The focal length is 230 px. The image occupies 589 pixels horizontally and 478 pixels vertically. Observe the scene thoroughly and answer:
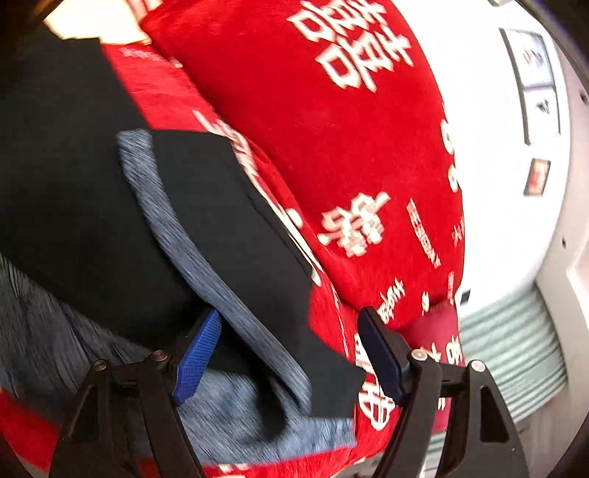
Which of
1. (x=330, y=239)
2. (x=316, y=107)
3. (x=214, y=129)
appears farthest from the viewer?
(x=330, y=239)

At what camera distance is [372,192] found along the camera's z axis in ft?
1.636

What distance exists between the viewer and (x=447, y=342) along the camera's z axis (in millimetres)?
758

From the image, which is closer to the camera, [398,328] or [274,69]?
[274,69]

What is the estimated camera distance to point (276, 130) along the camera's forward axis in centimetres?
38.0

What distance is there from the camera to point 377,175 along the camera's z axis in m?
0.477

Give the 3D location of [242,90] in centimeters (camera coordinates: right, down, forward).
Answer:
(-8.4, -28.9, 32.5)

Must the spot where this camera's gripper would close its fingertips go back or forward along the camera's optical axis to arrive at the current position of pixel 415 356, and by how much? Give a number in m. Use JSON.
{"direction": "back", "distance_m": 0.062}

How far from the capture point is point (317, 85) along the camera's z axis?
33.9cm

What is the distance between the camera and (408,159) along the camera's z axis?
0.477 metres

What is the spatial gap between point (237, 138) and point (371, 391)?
25.11 inches

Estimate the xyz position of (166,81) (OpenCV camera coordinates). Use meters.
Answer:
(-0.178, -0.248, 0.221)

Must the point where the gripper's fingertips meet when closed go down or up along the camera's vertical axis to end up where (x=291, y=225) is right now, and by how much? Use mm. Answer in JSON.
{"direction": "up", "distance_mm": 84}

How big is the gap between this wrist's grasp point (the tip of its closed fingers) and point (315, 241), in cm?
36.2

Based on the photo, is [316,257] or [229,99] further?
[316,257]

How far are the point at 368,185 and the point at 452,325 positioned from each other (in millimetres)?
842

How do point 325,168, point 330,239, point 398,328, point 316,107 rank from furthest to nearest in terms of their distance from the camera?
point 398,328 → point 330,239 → point 325,168 → point 316,107

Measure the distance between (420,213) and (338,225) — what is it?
0.291 meters

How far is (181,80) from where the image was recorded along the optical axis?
0.873 ft

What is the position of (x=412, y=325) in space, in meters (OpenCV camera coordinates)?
(0.526, 0.315, 0.821)

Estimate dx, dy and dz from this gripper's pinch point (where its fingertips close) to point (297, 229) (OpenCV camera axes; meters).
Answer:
(0.015, -0.079, 0.314)

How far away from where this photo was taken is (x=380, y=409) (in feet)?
1.411

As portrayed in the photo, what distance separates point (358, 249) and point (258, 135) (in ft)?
1.250

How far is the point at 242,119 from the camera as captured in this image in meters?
0.367

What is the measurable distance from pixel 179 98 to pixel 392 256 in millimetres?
655

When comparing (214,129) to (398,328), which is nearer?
(214,129)

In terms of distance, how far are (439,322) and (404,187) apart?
26.36 inches
